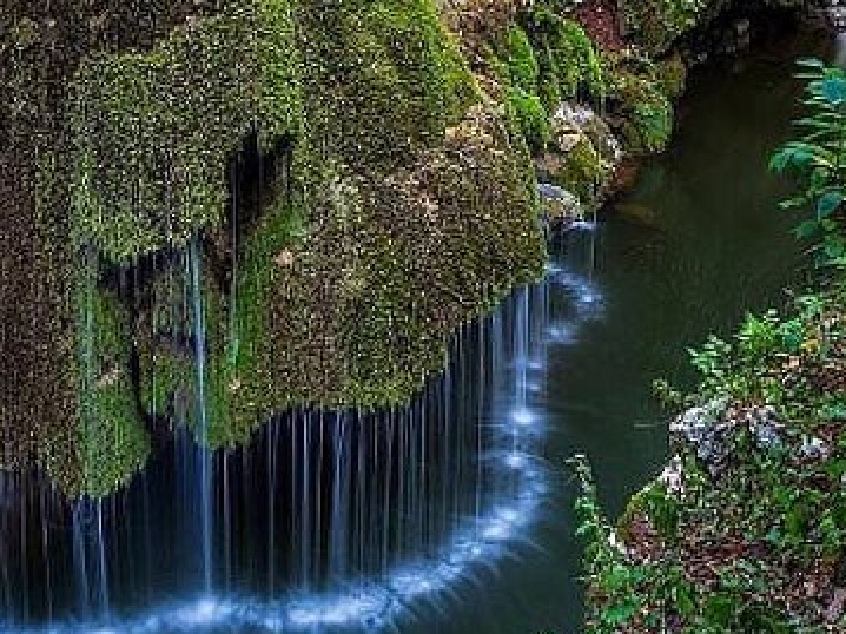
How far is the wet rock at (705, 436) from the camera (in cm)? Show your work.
Edges: (712, 398), (712, 467)
Physical size ≈ 28.4 cm
Apparent size = 467 − 398 = 69 px
Focal length ≈ 1080 px
Depth = focal length × physical size / apparent size = 1080 × 28.4 / 69 = 444.5 cm
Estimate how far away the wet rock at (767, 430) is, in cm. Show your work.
Edges: (766, 406), (766, 449)
Physical size ≈ 16.3 cm
Apparent size = 449 − 406 = 43 px
Depth = focal length × physical size / apparent size = 1080 × 16.3 / 43 = 409.4 cm
